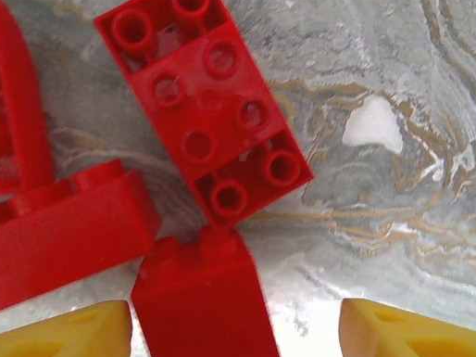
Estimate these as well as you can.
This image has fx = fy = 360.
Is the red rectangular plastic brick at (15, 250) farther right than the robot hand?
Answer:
No
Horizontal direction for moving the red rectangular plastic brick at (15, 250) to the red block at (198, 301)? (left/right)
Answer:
Right
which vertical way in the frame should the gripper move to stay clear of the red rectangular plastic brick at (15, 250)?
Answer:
Down
